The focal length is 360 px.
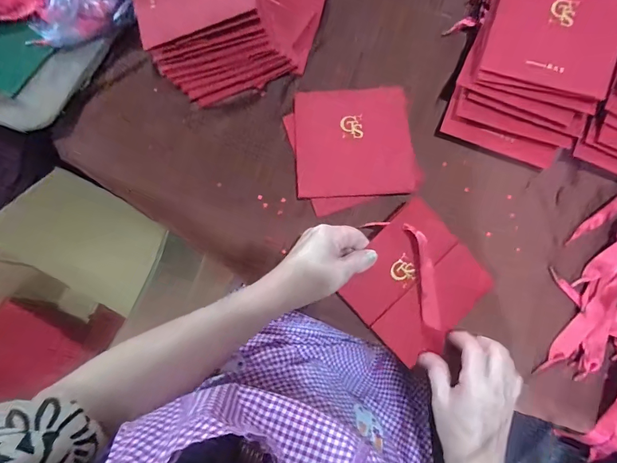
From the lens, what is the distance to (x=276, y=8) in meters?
0.48

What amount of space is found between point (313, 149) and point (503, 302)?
28.7cm

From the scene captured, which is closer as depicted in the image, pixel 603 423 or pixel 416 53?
pixel 603 423

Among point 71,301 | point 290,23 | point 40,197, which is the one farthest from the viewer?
point 71,301

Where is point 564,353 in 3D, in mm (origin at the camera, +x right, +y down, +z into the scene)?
(283, 135, 369)

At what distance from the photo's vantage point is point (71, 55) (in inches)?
19.02

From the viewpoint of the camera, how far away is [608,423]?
355 mm

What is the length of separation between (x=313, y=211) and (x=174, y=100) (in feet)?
0.73

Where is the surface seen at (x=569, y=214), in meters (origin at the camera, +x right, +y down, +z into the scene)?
(0.319, -0.021, 0.406)

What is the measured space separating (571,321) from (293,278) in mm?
321

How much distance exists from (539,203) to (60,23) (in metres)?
0.62

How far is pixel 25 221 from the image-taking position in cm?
74.2

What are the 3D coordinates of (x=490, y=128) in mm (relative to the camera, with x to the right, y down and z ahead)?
(228, -128, 423)

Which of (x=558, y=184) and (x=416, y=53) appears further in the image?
(x=416, y=53)

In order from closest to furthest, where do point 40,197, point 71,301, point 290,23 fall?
point 290,23, point 40,197, point 71,301

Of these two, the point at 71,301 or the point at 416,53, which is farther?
the point at 71,301

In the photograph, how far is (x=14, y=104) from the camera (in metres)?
0.47

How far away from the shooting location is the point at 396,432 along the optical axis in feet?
1.36

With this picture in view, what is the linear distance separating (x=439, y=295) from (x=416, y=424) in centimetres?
17.1

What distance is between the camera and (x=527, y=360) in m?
0.38

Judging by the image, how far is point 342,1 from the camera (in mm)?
494

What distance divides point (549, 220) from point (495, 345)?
0.568ft

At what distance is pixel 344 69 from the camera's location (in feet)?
1.57
